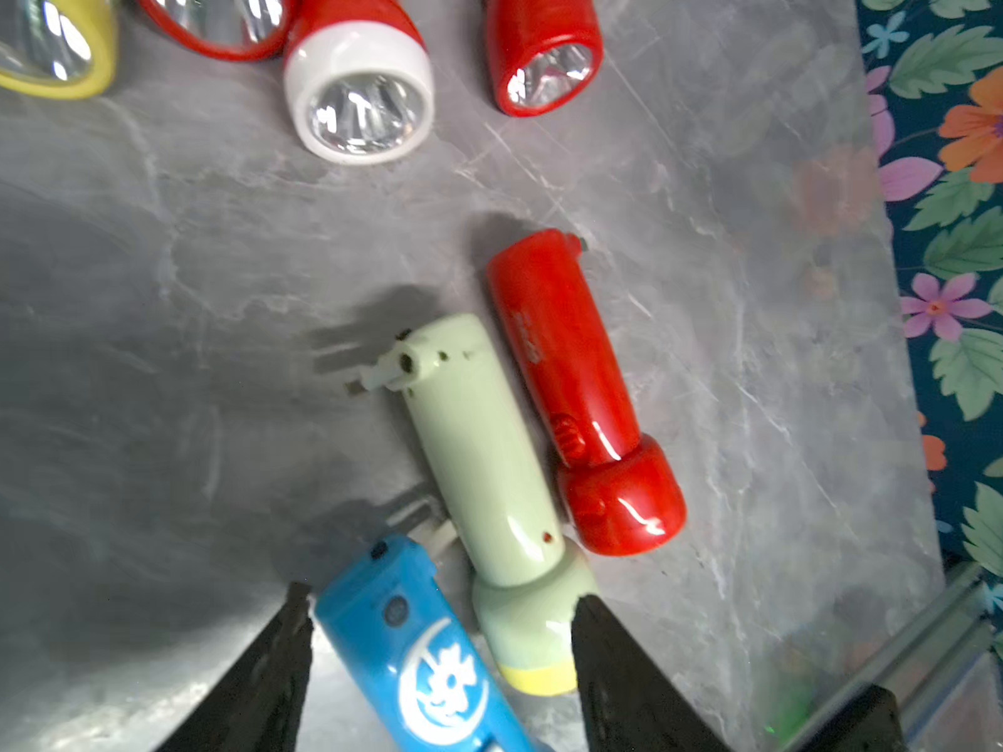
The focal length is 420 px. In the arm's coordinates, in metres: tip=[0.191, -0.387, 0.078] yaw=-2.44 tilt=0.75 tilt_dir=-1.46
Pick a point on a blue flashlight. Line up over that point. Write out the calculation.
Blue flashlight: pixel (397, 635)
Where the gripper would land: (396, 572)
Gap right in the image ≈ 0.001 m
Gap up in the image ≈ -0.016 m
Image right, in the arm's axes = (cos(yaw), sin(yaw)) = (cos(-2.44), sin(-2.44)) = (-0.764, -0.645)
Image up, in the arm's axes = (-sin(yaw), cos(yaw)) = (0.645, -0.764)
Move = gap right × image right + gap up × image up = 0.001 × (-0.764, -0.645) + (-0.016) × (0.645, -0.764) = (-0.011, 0.012) m
Target = tip + move = (0.191, -0.387) + (-0.011, 0.012) = (0.180, -0.375) m
Distance to move = √((-0.011)² + 0.012²) = 0.016 m
Lined up before the move (within 0.02 m)? 0.016 < 0.02, so yes
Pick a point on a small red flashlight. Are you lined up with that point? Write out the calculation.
Small red flashlight: pixel (230, 29)
Where the gripper would land: (396, 572)
Gap right in the image ≈ -0.054 m
Gap up in the image ≈ 0.159 m
Image right, in the arm's axes = (cos(yaw), sin(yaw)) = (cos(-2.44), sin(-2.44)) = (-0.764, -0.645)
Image up, in the arm's axes = (-sin(yaw), cos(yaw)) = (0.645, -0.764)
Move = gap right × image right + gap up × image up = -0.054 × (-0.764, -0.645) + 0.159 × (0.645, -0.764) = (0.144, -0.087) m
Target = tip + move = (0.191, -0.387) + (0.144, -0.087) = (0.335, -0.474) m
Distance to move = √(0.144² + (-0.087)²) = 0.168 m
Lined up (within 0.02 m)? 0.168 ≥ 0.02, so no
